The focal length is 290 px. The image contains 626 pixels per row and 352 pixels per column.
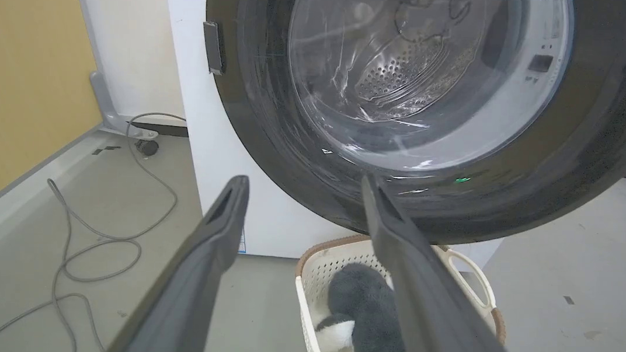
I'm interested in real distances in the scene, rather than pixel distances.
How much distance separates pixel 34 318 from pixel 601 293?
1231mm

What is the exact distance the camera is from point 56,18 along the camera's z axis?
726 millimetres

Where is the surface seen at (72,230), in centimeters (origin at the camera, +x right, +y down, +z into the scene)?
(-60.1, 13.6, 69.3)

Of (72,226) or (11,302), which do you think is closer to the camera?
(11,302)

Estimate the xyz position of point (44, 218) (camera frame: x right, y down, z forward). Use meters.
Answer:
(-0.702, 0.111, 0.716)

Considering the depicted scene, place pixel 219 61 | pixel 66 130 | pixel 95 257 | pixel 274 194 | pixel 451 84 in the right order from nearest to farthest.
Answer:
pixel 219 61, pixel 451 84, pixel 274 194, pixel 95 257, pixel 66 130

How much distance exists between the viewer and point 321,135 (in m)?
0.44

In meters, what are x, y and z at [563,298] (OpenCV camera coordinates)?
(0.579, 0.283, 0.641)

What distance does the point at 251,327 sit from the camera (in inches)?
21.41

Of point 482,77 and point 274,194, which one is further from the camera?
point 274,194

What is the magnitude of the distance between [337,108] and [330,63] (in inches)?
2.80

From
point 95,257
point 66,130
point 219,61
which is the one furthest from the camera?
point 66,130

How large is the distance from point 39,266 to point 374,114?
781 mm

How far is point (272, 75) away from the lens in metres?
0.38

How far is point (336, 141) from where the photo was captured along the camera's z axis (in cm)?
45.2

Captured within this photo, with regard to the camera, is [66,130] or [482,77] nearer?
[482,77]

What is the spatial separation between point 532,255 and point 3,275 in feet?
4.11

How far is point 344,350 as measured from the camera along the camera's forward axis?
488mm

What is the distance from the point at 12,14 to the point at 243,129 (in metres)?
0.72

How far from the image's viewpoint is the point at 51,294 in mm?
558

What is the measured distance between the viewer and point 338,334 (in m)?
0.48

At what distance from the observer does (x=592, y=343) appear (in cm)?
55.7

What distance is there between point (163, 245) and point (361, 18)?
644 mm
